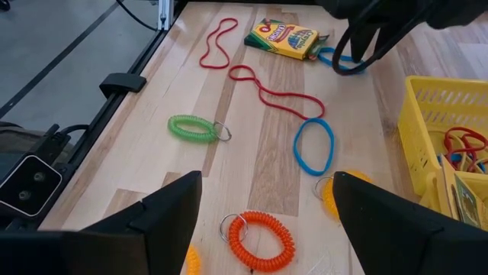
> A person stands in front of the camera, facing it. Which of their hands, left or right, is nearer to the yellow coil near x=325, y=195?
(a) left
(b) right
a
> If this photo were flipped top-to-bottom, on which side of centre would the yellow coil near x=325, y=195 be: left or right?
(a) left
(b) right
b
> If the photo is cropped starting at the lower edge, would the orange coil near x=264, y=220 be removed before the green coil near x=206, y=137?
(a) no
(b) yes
b
